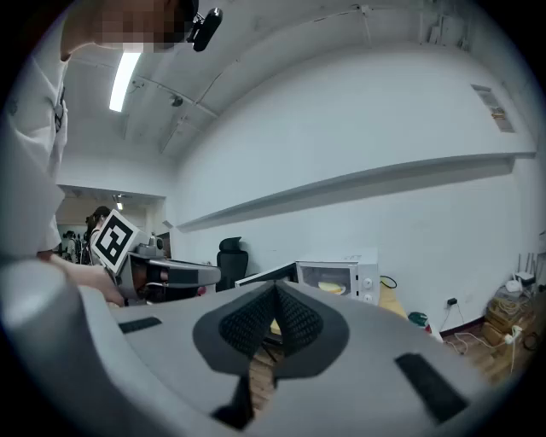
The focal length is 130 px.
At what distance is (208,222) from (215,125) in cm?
169.1

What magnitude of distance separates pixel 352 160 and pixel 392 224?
544mm

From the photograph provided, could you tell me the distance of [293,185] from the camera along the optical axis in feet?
3.329

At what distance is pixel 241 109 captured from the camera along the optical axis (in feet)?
4.892

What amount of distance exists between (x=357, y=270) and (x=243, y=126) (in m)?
1.859

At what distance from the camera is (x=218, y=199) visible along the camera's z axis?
1.535 meters

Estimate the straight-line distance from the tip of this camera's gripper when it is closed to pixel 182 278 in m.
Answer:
0.116

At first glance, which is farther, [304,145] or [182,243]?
[182,243]

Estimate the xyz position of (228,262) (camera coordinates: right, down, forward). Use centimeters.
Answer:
(-54.3, 50.6, 137.6)

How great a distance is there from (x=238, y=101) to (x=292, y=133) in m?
1.390

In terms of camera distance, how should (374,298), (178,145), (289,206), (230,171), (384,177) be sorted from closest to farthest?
(374,298), (384,177), (289,206), (230,171), (178,145)

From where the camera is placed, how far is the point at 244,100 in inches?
58.72

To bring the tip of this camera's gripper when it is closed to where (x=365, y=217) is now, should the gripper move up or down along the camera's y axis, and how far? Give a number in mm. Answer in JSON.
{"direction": "up", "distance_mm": 60}

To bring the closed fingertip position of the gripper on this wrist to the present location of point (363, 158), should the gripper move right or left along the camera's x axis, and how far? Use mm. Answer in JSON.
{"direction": "right", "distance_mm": 618}

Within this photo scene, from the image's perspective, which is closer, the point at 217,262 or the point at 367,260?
the point at 367,260

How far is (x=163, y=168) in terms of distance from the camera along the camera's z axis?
242.9 centimetres

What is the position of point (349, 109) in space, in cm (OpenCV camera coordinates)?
(61.1, -90.3, 79.6)

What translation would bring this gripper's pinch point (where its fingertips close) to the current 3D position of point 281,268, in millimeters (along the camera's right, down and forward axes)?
(34, 208, 534)

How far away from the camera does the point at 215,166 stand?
166.2 centimetres

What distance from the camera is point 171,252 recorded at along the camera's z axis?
2.491 m

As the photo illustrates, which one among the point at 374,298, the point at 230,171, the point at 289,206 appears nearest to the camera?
the point at 374,298

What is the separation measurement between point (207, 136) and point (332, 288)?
2.753 m

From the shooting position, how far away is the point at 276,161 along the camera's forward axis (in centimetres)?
112.1

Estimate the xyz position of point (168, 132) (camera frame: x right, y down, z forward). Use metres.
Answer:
(-2.272, -1.808, 1.953)

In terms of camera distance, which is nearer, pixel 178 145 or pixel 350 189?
pixel 350 189

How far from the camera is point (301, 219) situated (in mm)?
1135

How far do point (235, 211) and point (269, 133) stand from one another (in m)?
0.983
